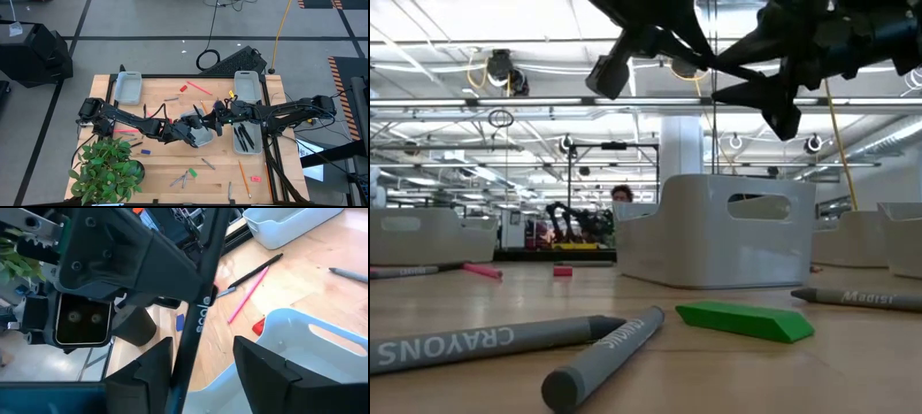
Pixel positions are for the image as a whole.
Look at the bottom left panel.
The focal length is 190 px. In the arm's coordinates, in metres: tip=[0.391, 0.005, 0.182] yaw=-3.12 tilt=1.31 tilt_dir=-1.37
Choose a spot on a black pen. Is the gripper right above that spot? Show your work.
Black pen: at (256, 270)
Going straight down, the gripper lands at: (202, 342)
Gap right in the picture ≈ 0.069 m
Gap up in the picture ≈ 0.326 m
Picture right, in the arm's axes = (cos(yaw), sin(yaw)) = (cos(-3.12), sin(-3.12)) = (-1.000, -0.022)
Picture up, in the arm's axes = (-sin(yaw), cos(yaw)) = (0.022, -1.000)
Move = gap right × picture right + gap up × picture up = 0.069 × (-1.000, -0.022) + 0.326 × (0.022, -1.000) = (-0.062, -0.328) m
New position = tip + move = (0.391, 0.005) + (-0.062, -0.328) = (0.329, -0.323) m
Length of the move = √((-0.062)² + (-0.328)²) = 0.334 m
Lined up (within 0.02 m)? 0.334 ≥ 0.02, so no
